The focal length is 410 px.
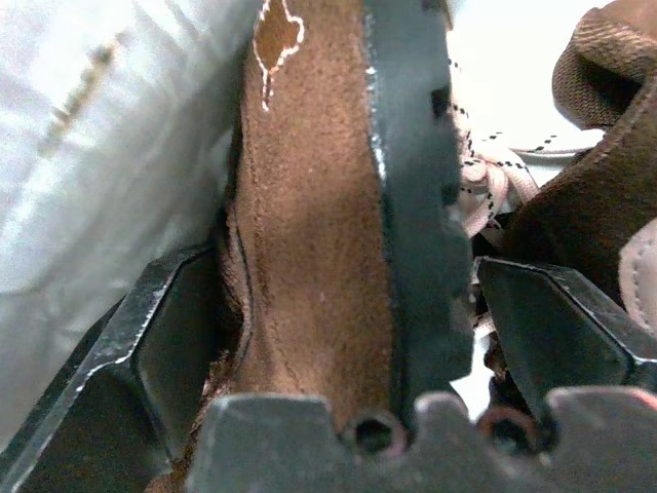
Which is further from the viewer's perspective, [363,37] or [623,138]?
[623,138]

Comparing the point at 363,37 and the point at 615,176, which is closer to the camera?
the point at 363,37

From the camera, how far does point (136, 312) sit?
0.066 meters

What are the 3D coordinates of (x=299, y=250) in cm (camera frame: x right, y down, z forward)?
(-0.4, 0.1, 6.5)

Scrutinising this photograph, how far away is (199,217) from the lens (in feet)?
0.288

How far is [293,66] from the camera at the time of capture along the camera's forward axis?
62mm

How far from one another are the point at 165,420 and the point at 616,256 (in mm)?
96

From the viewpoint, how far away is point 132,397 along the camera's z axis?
0.061m

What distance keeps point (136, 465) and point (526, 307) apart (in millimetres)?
76

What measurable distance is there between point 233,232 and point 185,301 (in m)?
0.017

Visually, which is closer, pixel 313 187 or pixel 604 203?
pixel 313 187

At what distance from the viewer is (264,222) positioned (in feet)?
0.231

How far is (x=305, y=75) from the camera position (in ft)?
0.198

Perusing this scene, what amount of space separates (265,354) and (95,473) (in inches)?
1.27

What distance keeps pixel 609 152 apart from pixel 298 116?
0.063m

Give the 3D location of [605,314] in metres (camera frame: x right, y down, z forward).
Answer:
(0.046, 0.011, 0.067)

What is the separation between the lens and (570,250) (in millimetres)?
92

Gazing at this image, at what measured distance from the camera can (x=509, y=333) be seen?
0.088 m

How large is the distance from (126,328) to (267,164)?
0.034m

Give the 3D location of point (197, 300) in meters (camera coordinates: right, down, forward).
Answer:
(-0.026, 0.011, 0.082)

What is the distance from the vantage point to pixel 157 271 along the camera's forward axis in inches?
2.97
